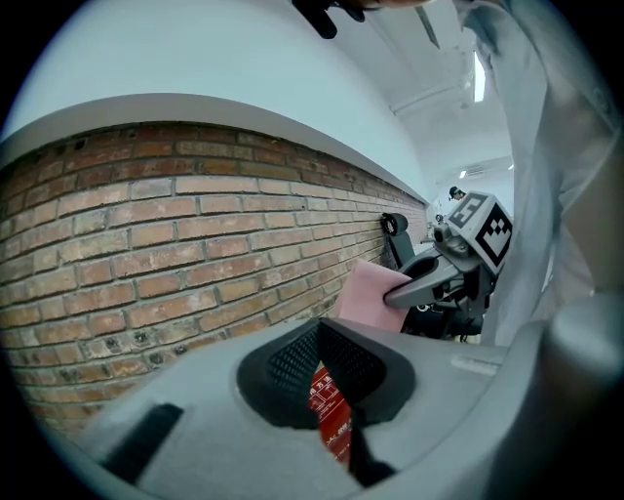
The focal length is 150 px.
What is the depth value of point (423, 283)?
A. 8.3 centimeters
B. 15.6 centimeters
B
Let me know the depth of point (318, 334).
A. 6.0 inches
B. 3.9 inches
B
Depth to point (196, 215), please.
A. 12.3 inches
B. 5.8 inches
A
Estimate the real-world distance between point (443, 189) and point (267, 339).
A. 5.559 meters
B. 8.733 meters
A
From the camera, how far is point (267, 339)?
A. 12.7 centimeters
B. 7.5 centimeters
B
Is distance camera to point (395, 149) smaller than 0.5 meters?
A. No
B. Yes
A
